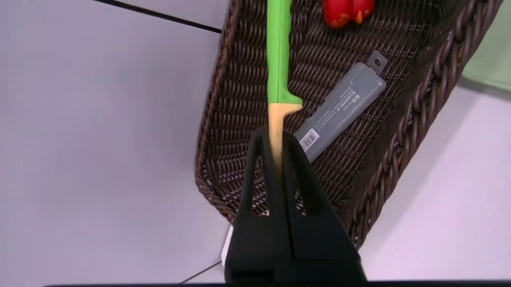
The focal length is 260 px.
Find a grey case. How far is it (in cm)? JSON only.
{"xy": [341, 105], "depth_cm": 25.9}
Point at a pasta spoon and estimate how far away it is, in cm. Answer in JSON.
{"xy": [278, 59], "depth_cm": 10.8}
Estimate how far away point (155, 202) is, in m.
0.315
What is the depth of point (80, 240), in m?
0.267
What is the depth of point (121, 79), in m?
0.219
